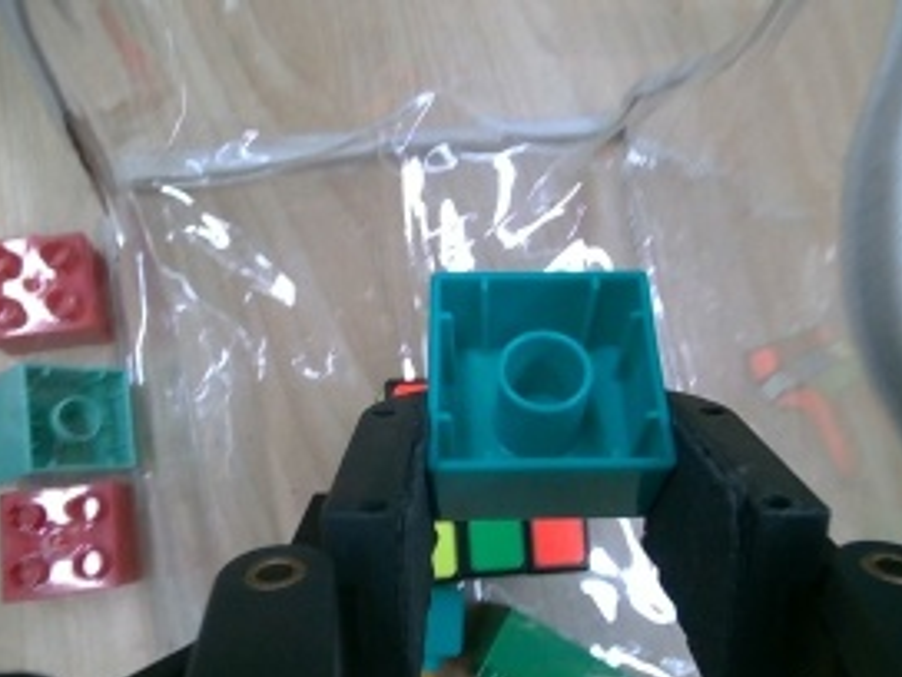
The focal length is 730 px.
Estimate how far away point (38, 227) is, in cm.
24.1
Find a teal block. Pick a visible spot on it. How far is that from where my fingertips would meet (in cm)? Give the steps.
Where the fingertips would meet: at (540, 440), depth ≈ 11.2 cm
Teal block: at (58, 409), depth ≈ 20.9 cm
Forward = object depth - fingertip depth = 20.9 - 11.2 = 9.7 cm
Right of the fingertips ≈ -13.3 cm
Down from the fingertips ≈ -0.3 cm
Total distance = √(forward² + right² + down²) = √(9.7² + (-13.3)² + (-0.3)²) = 16.5 cm
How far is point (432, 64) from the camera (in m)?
0.282
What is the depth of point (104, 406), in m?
0.221
